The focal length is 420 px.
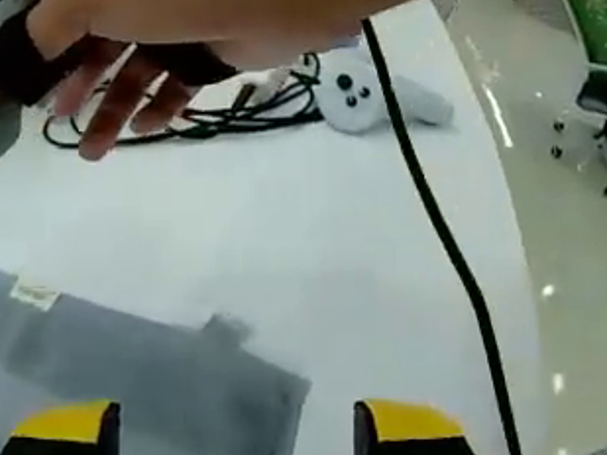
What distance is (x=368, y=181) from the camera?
1.092 feet

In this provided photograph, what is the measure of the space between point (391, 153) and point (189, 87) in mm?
228

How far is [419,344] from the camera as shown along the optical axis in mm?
225

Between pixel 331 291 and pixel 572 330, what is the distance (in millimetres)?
1427

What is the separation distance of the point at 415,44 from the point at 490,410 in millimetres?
567

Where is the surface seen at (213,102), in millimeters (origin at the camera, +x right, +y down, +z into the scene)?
(-95, -133, 424)

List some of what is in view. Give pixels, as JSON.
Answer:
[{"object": "grey towel", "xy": [8, 418]}]

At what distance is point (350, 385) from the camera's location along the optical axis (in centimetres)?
20.5

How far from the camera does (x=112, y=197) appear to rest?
308 millimetres

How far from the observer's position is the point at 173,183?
32.2 centimetres

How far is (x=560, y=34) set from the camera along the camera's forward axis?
382.7 cm

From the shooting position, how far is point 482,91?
251.5 cm

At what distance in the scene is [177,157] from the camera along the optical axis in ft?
1.144

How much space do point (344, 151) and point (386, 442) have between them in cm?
29.9

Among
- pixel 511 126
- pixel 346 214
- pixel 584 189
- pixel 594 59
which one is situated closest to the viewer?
pixel 346 214

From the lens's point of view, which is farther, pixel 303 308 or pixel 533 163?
pixel 533 163

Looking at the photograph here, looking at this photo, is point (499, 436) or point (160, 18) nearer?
point (160, 18)

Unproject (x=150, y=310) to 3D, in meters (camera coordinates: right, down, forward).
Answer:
(-0.090, 0.050, 0.232)
